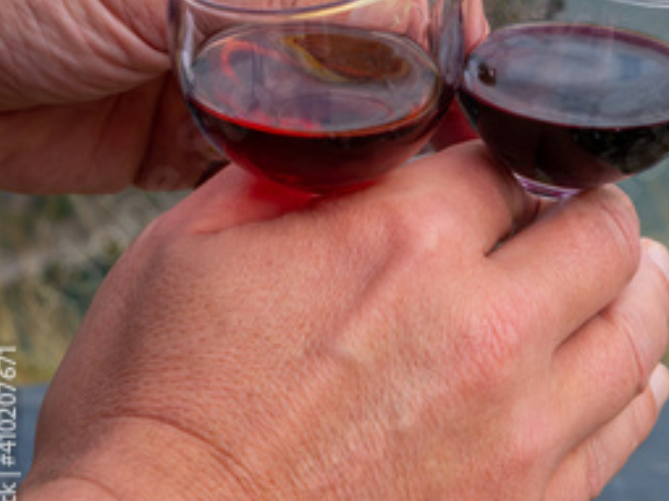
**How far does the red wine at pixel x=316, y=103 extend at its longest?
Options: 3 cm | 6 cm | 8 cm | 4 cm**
6 cm

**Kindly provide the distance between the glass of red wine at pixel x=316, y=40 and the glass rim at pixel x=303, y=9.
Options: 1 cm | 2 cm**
1 cm

